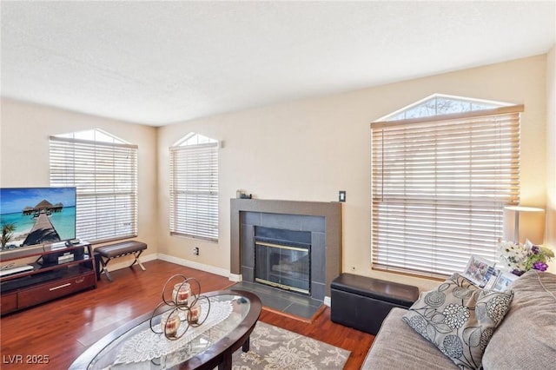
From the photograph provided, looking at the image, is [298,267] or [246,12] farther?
[298,267]

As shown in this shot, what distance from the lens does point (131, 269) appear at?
4465 mm

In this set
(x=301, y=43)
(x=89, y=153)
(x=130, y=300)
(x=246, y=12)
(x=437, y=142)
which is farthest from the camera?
(x=89, y=153)

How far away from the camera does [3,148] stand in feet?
10.7

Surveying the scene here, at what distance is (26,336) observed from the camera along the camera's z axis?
8.30 ft

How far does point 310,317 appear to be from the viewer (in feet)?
9.36

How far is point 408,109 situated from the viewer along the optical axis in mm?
2773

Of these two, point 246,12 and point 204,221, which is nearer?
point 246,12

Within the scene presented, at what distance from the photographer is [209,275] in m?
4.18

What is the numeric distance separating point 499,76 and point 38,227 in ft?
17.7

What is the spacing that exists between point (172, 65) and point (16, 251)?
10.4 feet

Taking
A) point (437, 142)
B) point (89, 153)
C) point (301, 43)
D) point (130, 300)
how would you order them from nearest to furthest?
point (301, 43) → point (437, 142) → point (130, 300) → point (89, 153)

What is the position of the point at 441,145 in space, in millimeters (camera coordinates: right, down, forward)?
(1621, -391, 2588)

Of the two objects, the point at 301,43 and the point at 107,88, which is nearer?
the point at 301,43

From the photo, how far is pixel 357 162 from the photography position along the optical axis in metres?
3.02

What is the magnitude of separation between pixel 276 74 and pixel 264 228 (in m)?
2.06

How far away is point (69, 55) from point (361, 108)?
2.82 metres

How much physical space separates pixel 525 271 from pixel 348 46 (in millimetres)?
2085

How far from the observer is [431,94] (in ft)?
8.59

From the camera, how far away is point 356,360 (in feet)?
7.09

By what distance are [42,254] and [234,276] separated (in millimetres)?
2489

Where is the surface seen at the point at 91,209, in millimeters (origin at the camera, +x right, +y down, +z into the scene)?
(-2972, 395, 4168)

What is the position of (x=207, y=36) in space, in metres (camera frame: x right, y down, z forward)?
(-0.51, -1.08, 1.89)
